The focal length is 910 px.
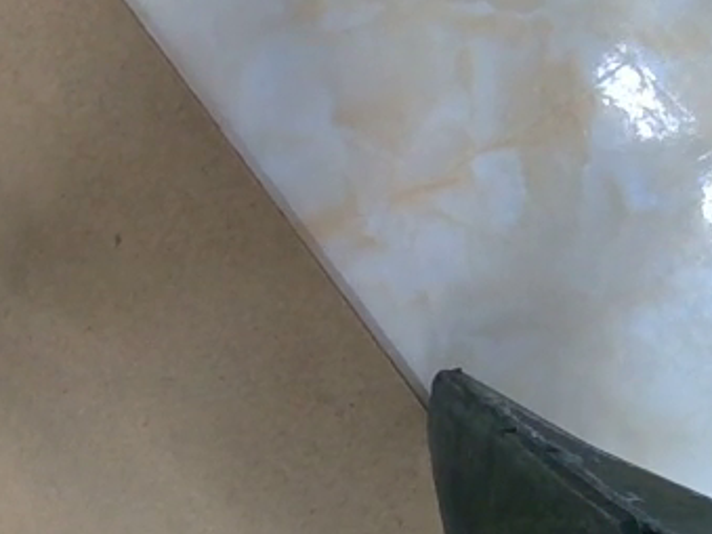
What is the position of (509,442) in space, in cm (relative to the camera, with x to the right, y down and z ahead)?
(1.9, 2.2, 12.2)

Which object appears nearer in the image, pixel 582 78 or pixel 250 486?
pixel 582 78

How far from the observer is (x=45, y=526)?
0.563ft

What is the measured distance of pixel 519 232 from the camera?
149 millimetres

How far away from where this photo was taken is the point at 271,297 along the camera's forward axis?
15.6cm

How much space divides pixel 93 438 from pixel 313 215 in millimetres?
60

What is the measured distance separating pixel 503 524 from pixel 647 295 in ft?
0.152

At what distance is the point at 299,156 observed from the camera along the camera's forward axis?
5.93 inches

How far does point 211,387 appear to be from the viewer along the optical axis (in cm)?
16.1

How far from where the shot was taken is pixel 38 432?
0.549 ft

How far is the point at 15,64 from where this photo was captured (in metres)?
0.153

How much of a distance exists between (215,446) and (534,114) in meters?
0.078

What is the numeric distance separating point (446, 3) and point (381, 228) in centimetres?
3.6

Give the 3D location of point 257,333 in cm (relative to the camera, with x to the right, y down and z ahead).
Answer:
(-1.8, 1.2, 15.8)

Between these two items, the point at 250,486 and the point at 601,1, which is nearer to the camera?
the point at 601,1

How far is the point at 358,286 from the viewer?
0.506 feet

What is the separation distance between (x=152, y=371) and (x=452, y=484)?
0.056 m

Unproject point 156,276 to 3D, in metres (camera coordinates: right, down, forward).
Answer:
(-0.036, 0.002, 0.158)

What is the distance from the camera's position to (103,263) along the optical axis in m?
0.159

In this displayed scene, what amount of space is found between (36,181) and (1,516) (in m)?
0.069
